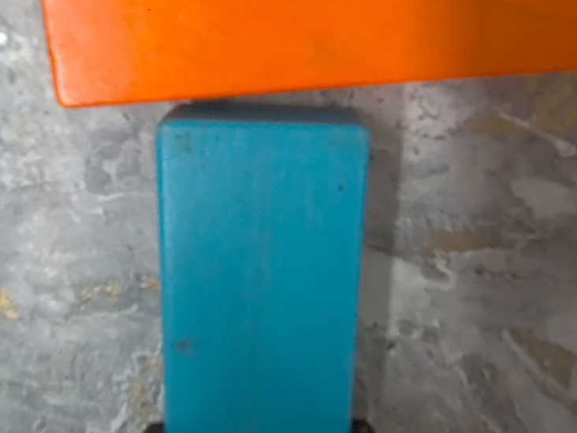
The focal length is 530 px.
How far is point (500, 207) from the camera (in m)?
0.091
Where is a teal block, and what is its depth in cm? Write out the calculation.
Pixel: (261, 171)
Edge pixels: (164, 369), (353, 369)
Size in pixels = 353 - 164 = 189 px
True size ≈ 2.9 cm
Distance = focal length · true size / size in pixels = 530 · 2.9 / 189 = 8.1 cm
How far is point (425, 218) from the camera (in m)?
0.092
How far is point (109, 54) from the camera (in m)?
0.074
